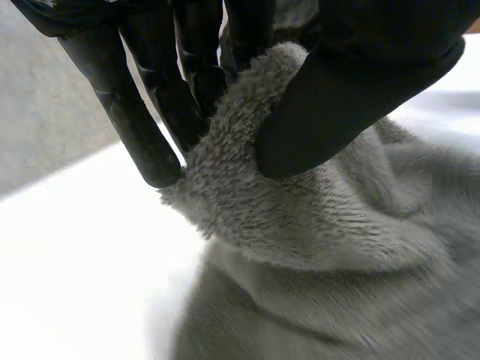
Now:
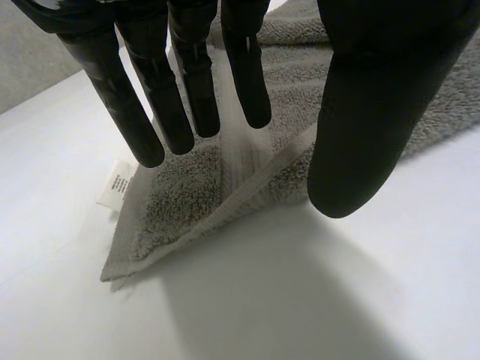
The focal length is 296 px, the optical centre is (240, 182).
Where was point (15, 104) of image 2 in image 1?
out of view
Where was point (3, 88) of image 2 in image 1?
out of view
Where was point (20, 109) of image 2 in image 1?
out of view
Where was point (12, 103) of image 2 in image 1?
out of view
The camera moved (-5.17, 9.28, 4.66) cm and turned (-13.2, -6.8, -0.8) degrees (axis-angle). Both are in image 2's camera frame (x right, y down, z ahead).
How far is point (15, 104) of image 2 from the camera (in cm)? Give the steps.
Same point in image 1: out of view, so can't triangulate
Estimated depth ~ 59.4 cm
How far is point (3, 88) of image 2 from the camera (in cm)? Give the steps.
Same point in image 1: out of view, so can't triangulate
Estimated depth ~ 57.5 cm
